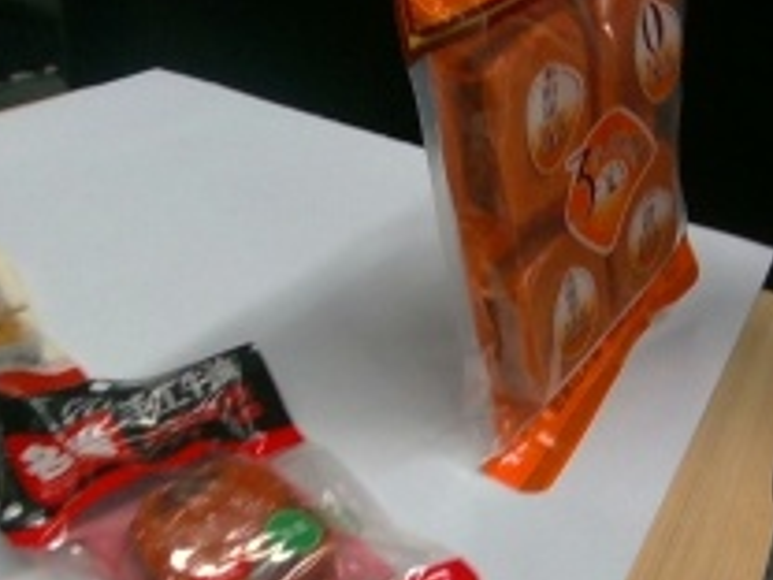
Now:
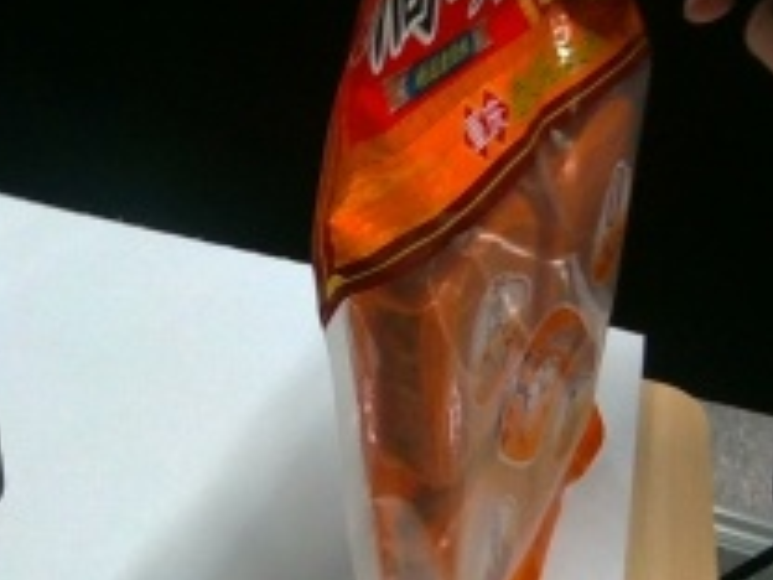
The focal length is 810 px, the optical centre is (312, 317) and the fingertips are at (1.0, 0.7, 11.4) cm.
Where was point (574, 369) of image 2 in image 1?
[645, 183]
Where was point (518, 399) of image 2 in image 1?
[583, 185]
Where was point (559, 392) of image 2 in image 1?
[631, 197]
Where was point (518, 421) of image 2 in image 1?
[587, 205]
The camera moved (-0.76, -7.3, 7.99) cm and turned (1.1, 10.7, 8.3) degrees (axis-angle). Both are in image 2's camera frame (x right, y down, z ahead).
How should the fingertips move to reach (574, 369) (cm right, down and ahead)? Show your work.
In image 1: (645, 183)
Lens distortion: small
Without the rotation = (645, 183) rotated by (-1.1, -10.7, -8.3) degrees = (459, 172)
Shift in y = 172 - 369 = -197 px
Pixels from centre = 172 - 317 = -145 px
Depth = (focal length × move down - pixels from centre × move ahead) / shift = (810 × (-7.3) - (-145) × 7.99) / (-197) = (-5913 - (-1158.55)) / (-197) = -4754.45 / (-197) = 24.1 cm
Right of the camera = (x - centre x) × depth / focal length = (574 - 312) × 24.1 / 810 = 7.8 cm
Down from the camera = (y - centre y) × depth / focal length = (369 - 317) × 24.1 / 810 = 1.5 cm
Offset = (right, down, depth) - fingertips = (7.8, 1.5, 24.1) - (1.0, 0.7, 11.4) = (6.8, 0.8, 12.7) cm
Between the fingers? no
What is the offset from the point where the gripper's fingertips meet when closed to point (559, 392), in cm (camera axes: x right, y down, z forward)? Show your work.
In image 1: (631, 197)
Lens distortion: small
Without the rotation = (631, 197) rotated by (-1.1, -10.7, -8.3) degrees = (448, 187)
Shift in y = 187 - 392 = -205 px
Pixels from centre = 187 - 317 = -130 px
Depth = (focal length × move down - pixels from centre × move ahead) / shift = (810 × (-7.3) - (-130) × 7.99) / (-205) = (-5913 - (-1038.7)) / (-205) = -4874.3 / (-205) = 23.8 cm
Right of the camera = (x - centre x) × depth / focal length = (559 - 312) × 23.8 / 810 = 7.3 cm
Down from the camera = (y - centre y) × depth / focal length = (392 - 317) × 23.8 / 810 = 2.2 cm
Offset = (right, down, depth) - fingertips = (7.3, 2.2, 23.8) - (1.0, 0.7, 11.4) = (6.3, 1.5, 12.4) cm
Between the fingers? no
